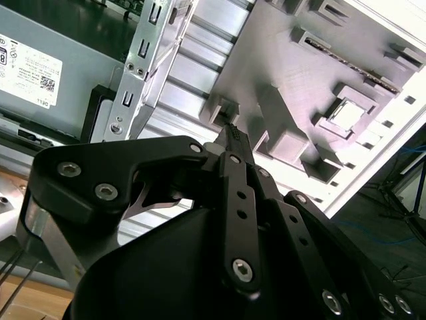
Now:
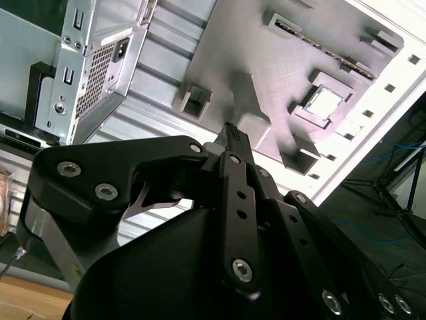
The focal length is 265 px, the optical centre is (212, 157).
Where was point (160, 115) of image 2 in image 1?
[187, 126]
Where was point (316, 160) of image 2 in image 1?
[339, 169]
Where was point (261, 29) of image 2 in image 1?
[290, 45]
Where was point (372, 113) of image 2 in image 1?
[392, 124]
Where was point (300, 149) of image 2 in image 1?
[324, 159]
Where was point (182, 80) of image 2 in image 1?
[210, 92]
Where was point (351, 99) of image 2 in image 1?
[373, 111]
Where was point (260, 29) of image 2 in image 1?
[289, 45]
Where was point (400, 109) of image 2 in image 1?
[420, 120]
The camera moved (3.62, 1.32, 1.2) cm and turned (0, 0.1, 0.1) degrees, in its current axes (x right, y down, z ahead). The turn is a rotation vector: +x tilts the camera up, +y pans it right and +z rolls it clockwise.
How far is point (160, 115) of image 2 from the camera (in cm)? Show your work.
In image 1: (187, 126)
Lens distortion: small
Without the rotation = (187, 126) rotated by (0, -0.1, -0.1) degrees = (186, 126)
Disparity in x = 186 - 160 = 26 px
Pixels from centre = 186 - 212 = -26 px
Depth = (focal length × move right - pixels from centre × move ahead) / disparity = (265 × 3.62 - (-26) × 1.2) / 26 = (959.3 - (-31.2)) / 26 = 990.5 / 26 = 38.1 cm
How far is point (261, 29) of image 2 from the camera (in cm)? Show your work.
In image 1: (290, 45)
Lens distortion: small
Without the rotation = (290, 45) rotated by (0, -0.1, -0.1) degrees = (289, 45)
Disparity in x = 289 - 261 = 28 px
Pixels from centre = 289 - 212 = 77 px
Depth = (focal length × move right - pixels from centre × move ahead) / disparity = (265 × 3.62 - 77 × 1.2) / 28 = (959.3 - 92.4) / 28 = 866.9 / 28 = 31.0 cm
